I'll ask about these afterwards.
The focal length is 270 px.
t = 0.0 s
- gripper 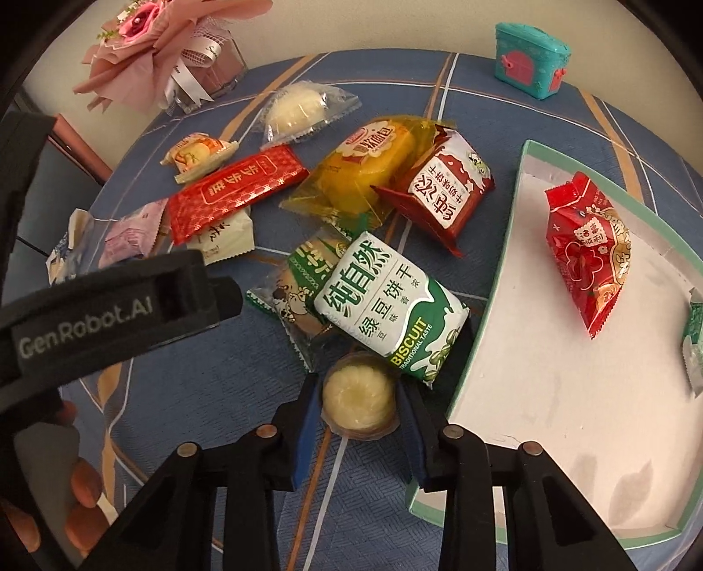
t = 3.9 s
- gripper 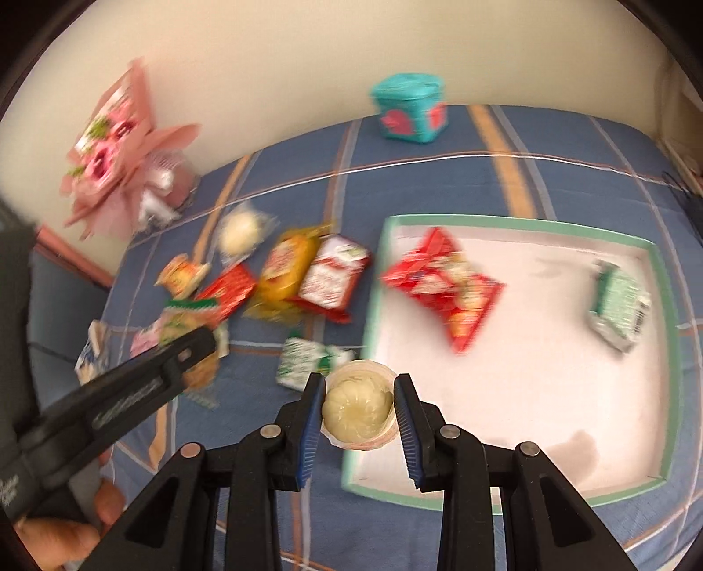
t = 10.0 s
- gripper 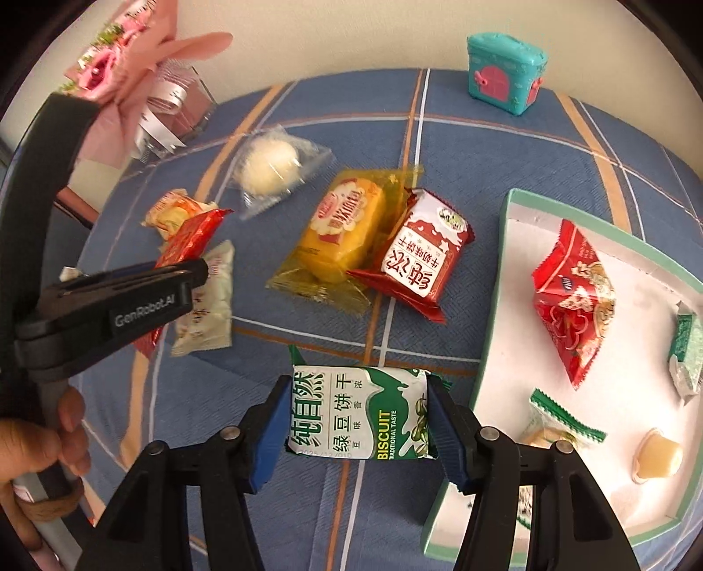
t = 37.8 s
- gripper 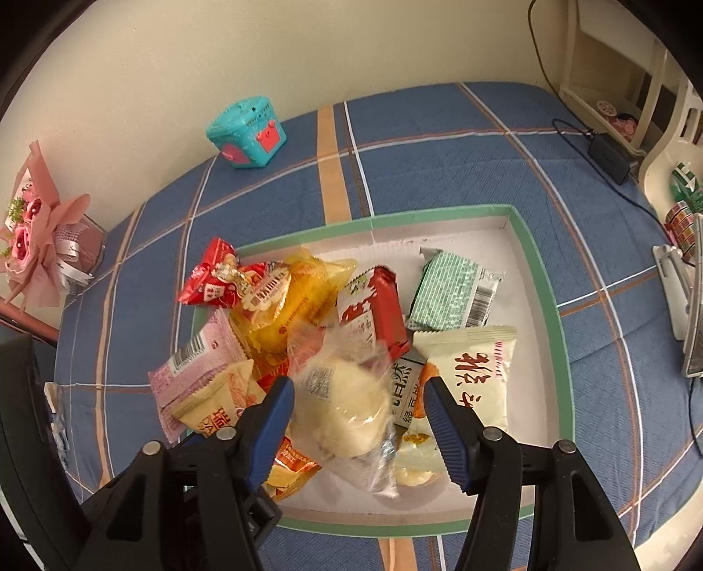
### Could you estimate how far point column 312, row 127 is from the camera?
32.8 centimetres, roughly.

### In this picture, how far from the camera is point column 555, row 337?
It's roughly 15.1 centimetres from the lens.

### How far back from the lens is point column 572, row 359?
It's roughly 16.0 centimetres from the lens.

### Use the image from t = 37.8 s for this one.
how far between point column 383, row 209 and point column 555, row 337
Best guess: 18.5 centimetres.

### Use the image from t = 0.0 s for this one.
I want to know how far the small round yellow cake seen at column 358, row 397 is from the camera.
Around 10.5 centimetres.

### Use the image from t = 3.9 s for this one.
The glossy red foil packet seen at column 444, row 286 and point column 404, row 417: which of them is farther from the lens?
The glossy red foil packet seen at column 444, row 286 is further.

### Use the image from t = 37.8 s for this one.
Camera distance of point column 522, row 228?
Around 17.8 centimetres.

